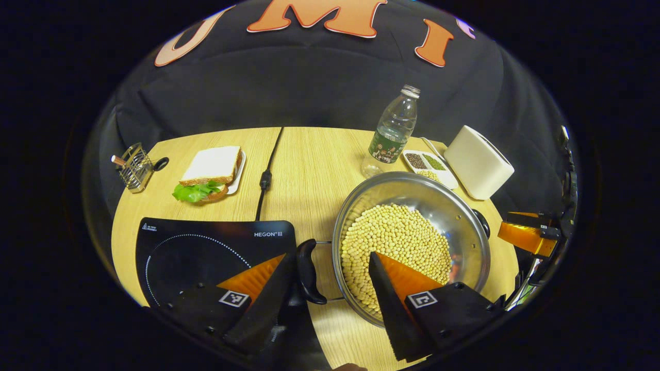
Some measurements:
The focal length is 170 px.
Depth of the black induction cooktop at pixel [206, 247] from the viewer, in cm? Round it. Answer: roughly 14 cm
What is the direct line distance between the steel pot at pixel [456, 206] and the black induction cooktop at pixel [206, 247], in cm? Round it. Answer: roughly 37 cm
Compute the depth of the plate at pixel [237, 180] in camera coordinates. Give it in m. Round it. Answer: roughly 0.27 m
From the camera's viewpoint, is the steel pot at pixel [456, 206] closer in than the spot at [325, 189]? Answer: yep
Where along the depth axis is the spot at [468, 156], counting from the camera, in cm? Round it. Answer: roughly 35 cm
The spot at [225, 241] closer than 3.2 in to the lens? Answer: nope
